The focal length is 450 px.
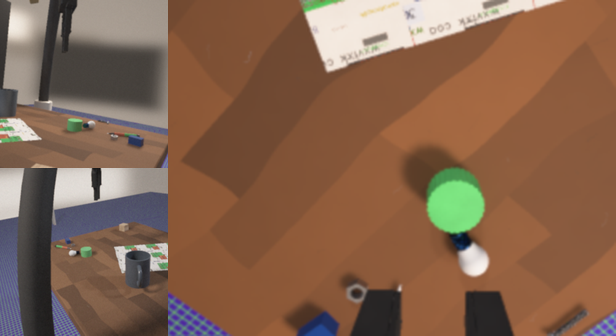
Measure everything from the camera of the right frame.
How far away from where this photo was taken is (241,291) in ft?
1.269

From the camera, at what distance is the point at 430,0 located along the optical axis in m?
0.297

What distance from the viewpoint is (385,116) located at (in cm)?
32.7

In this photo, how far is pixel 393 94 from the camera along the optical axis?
0.321 meters

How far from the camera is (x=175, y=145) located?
34.7 cm

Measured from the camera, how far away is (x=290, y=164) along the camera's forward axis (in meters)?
0.345

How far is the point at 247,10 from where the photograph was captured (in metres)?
0.310

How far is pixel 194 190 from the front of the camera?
0.358 meters

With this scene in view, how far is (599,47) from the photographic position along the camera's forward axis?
297mm
